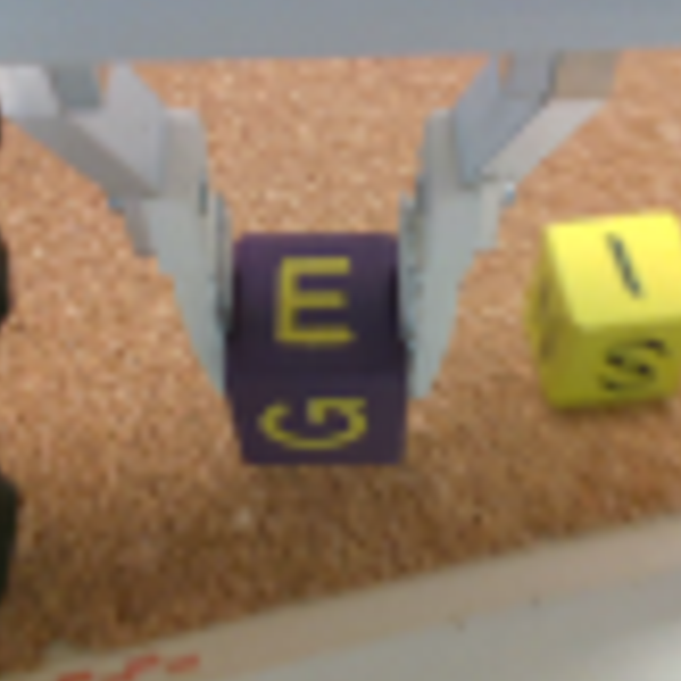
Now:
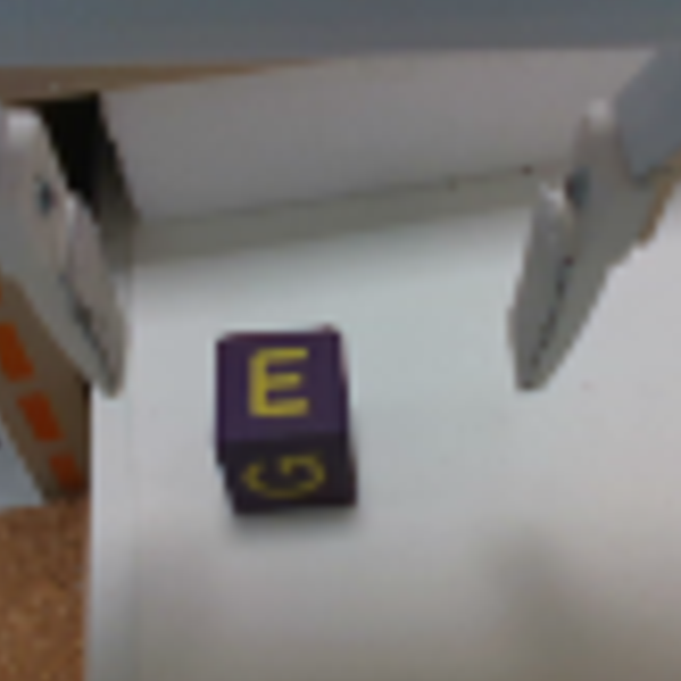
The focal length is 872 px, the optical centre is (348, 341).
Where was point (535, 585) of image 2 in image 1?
out of view
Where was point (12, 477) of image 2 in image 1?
out of view
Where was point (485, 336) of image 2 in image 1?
out of view
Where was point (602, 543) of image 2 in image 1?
out of view
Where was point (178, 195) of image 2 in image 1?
out of view
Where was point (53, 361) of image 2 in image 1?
out of view
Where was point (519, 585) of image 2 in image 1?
out of view
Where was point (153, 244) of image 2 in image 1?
out of view
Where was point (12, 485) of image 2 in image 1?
out of view
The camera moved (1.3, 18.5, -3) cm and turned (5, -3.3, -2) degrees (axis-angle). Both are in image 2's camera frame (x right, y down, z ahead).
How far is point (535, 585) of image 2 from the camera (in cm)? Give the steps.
Same point in image 1: out of view, so can't triangulate
Depth ≈ 21.7 cm
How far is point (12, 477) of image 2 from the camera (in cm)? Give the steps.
Same point in image 1: out of view, so can't triangulate
Depth ≈ 66.1 cm
